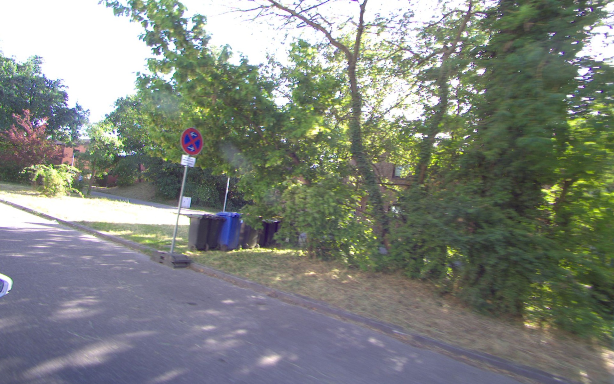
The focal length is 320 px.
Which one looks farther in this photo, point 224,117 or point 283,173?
point 283,173

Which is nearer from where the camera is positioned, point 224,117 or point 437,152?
point 224,117

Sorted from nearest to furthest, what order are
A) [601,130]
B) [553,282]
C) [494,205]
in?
[601,130], [553,282], [494,205]

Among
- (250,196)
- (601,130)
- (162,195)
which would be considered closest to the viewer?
(601,130)

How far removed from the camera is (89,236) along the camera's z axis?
8.82 m

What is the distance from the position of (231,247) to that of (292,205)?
2561mm

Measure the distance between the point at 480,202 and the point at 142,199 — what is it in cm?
3162

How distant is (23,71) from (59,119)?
14.7 feet

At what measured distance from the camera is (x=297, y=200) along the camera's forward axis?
7.25 m

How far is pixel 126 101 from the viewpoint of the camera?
36.5m

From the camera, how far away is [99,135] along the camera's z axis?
21.2 m

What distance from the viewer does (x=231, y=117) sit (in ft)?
22.3

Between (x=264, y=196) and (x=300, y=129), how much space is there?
174 cm

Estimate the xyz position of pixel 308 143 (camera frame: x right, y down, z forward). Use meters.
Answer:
(0.00, -1.31, 7.53)

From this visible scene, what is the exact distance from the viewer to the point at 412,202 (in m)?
7.06

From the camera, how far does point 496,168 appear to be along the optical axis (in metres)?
6.01

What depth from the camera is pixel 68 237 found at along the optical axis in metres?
8.05

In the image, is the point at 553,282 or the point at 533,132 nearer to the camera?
the point at 533,132

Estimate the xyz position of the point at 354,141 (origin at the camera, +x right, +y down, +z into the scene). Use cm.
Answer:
(114, -141, 786)

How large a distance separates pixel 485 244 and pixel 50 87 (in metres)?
38.6

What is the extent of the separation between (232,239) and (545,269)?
6.94m

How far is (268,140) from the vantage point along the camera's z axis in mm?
8404

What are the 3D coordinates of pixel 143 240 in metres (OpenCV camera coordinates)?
(-4.55, 1.05, 8.71)
